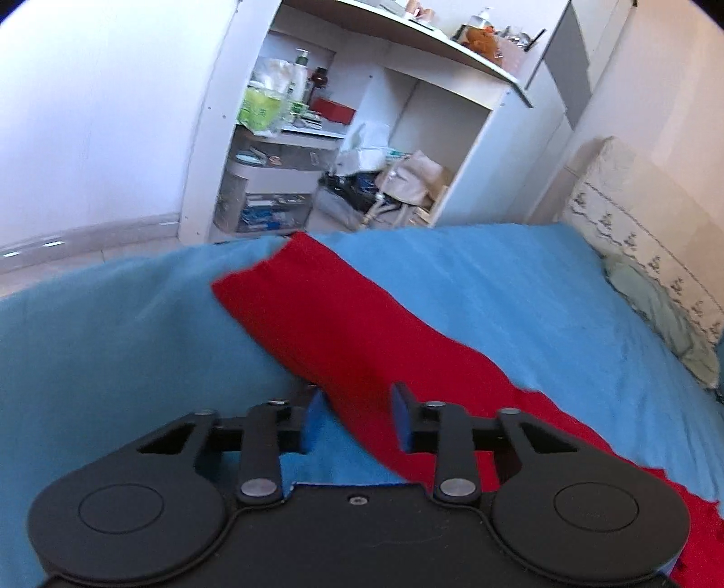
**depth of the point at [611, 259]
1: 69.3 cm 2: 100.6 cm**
2

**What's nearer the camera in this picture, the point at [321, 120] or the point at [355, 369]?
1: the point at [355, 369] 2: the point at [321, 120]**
1

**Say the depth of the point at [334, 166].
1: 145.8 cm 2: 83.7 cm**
2

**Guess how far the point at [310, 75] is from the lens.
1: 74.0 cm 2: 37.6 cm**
1

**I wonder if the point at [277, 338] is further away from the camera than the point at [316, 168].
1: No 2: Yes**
1

